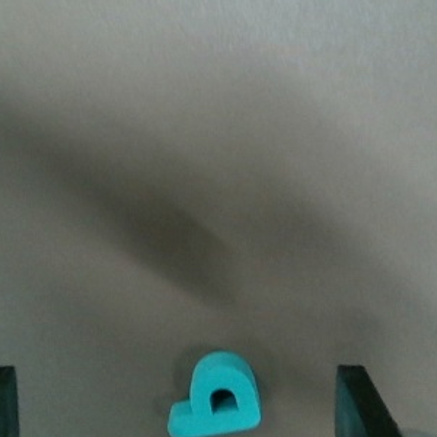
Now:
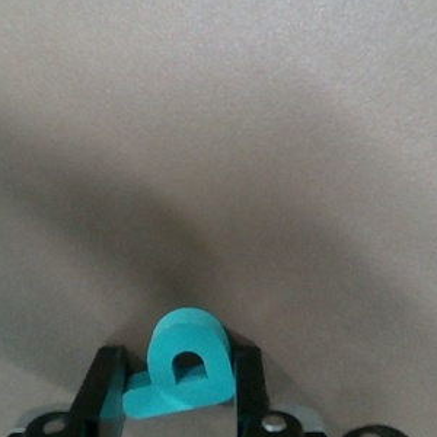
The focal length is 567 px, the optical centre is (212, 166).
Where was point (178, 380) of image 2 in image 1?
[214, 411]
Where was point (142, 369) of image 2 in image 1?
[183, 398]
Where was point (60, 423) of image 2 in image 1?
on the gripper
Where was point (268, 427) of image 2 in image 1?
on the gripper
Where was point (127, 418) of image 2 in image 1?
out of view
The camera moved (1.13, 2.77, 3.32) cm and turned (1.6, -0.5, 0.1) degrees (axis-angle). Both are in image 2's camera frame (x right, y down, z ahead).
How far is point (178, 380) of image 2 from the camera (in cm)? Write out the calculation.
Match in image 1: (214, 411)
Lens distortion: small
Without the rotation = (214, 411) rotated by (-1.6, 0.5, -0.1) degrees = (219, 430)
Disparity in y = 430 − 380 = 50 px
Pixels from centre = 430 − 166 = 264 px
Depth = (focal length × move down − pixels from centre × move ahead) / disparity = (567 × 2.77 − 264 × 3.32) / 50 = (1570.59 − 876.48) / 50 = 694.11 / 50 = 13.9 cm
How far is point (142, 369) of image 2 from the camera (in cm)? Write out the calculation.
Match in image 1: (183, 398)
Lens distortion: small
Without the rotation = (183, 398) rotated by (-1.6, 0.5, -0.1) degrees = (188, 417)
Disparity in y = 417 − 369 = 48 px
Pixels from centre = 417 − 166 = 251 px
Depth = (focal length × move down − pixels from centre × move ahead) / disparity = (567 × 2.77 − 251 × 3.32) / 48 = (1570.59 − 833.32) / 48 = 737.27 / 48 = 15.4 cm
